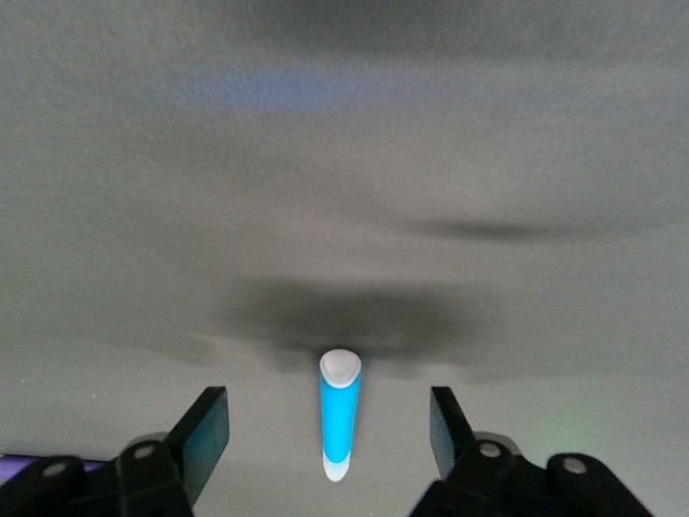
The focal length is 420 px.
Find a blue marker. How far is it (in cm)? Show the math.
Pixel: (339, 415)
Edge pixels: (321, 415), (356, 415)
Apparent size = 356 - 321 = 35 px
Real size ≈ 1.5 cm
Distance = focal length · real size / apparent size = 420 · 1.5 / 35 = 18.0 cm
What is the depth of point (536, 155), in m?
0.088
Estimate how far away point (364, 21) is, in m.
0.071
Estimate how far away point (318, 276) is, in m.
0.122
